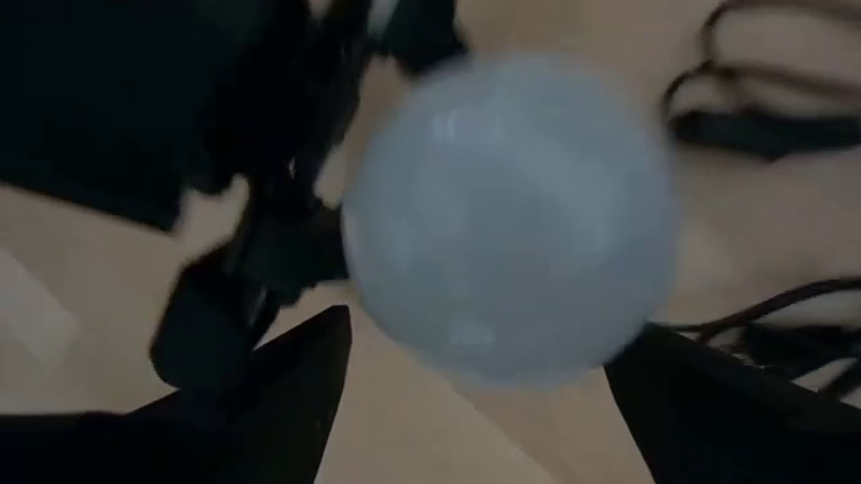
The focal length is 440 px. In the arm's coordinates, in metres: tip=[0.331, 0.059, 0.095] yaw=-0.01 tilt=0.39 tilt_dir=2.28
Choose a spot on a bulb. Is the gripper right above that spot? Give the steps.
Bulb: pixel (509, 203)
Spot straight below the gripper: (511, 268)
Gap right in the image ≈ 0.012 m
Gap up in the image ≈ 0.027 m
Image right, in the arm's axes = (cos(yaw), sin(yaw)) = (cos(-0.01), sin(-0.01)) = (1.000, -0.010)
Image up, in the arm's axes = (-sin(yaw), cos(yaw)) = (0.010, 1.000)
Move = gap right · image right + gap up · image up = 0.012 · (1.000, -0.010) + 0.027 · (0.010, 1.000) = (0.012, 0.027) m
Target = tip + move = (0.331, 0.059) + (0.012, 0.027) = (0.343, 0.086) m
Distance to move = √(0.012² + 0.027²) = 0.030 m
Lined up (within 0.02 m)? 0.030 ≥ 0.02, so no
